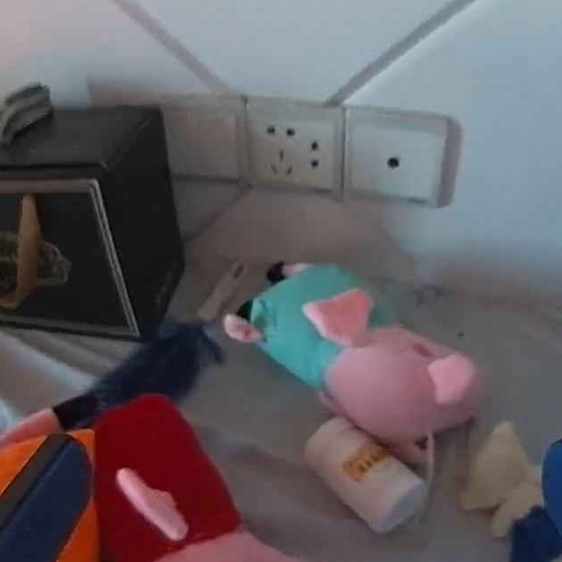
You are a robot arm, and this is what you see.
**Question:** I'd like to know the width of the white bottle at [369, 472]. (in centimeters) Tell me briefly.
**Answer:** Approximately 4.3 cm.

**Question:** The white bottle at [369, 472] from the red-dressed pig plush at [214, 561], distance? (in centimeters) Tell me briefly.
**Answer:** About 11.5 cm apart.

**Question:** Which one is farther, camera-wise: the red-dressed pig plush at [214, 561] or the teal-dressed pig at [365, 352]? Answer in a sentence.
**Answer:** The teal-dressed pig is deeper.

